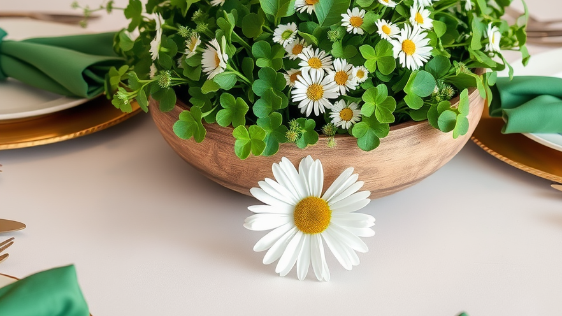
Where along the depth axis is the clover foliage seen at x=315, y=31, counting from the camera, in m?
1.35 meters
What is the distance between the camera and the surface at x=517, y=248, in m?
1.42 meters
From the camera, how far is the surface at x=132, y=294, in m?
1.35 meters
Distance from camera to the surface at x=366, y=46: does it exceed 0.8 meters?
Yes
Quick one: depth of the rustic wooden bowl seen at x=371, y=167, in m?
1.39 meters
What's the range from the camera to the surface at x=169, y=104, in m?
1.39 meters
